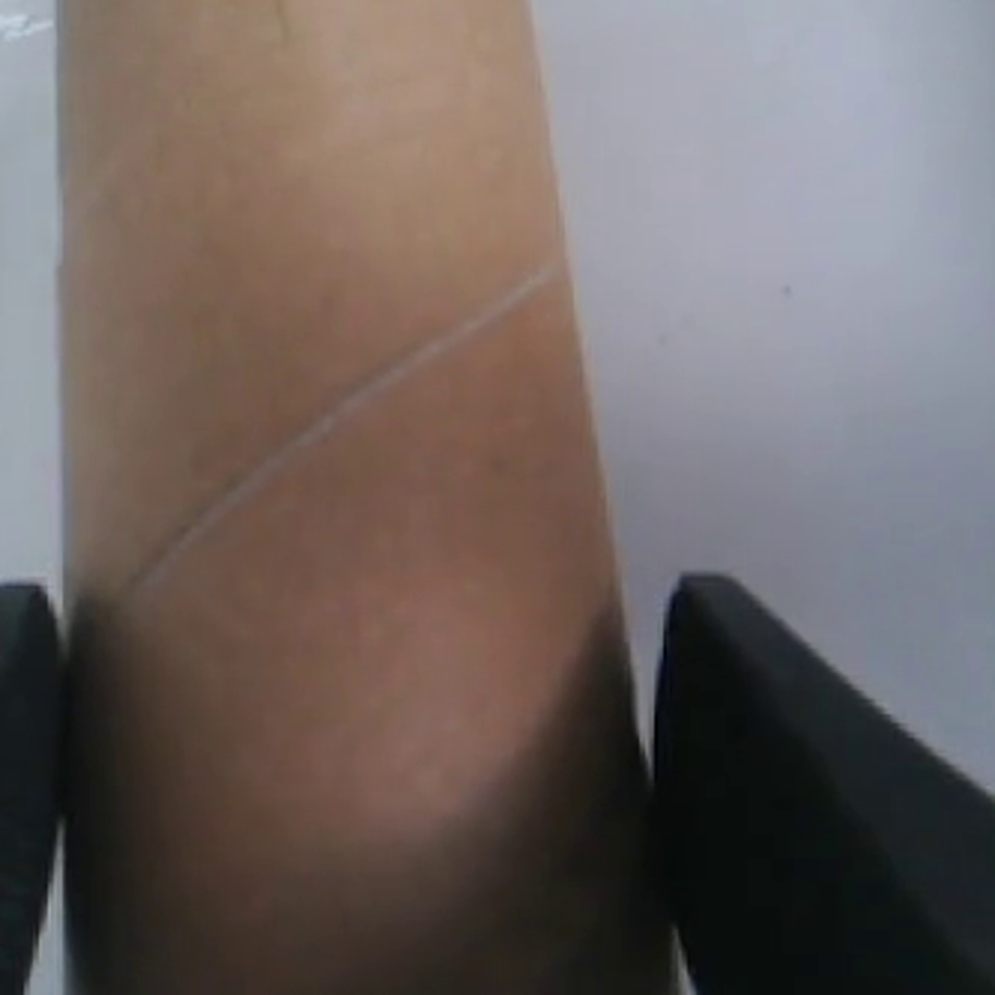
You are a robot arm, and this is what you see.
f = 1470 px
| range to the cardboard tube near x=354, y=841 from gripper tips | 0.03 meters |
